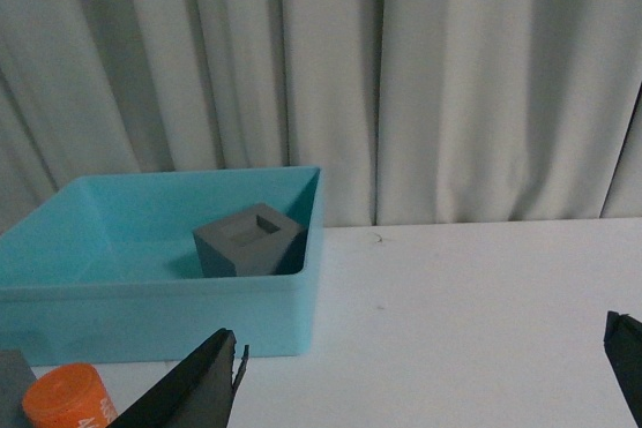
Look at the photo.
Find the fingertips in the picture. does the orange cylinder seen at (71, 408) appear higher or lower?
lower
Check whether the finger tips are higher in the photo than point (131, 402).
yes
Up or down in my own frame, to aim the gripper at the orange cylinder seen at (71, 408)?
down
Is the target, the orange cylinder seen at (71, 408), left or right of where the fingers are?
left
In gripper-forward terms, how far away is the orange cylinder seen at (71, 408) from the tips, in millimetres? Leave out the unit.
127
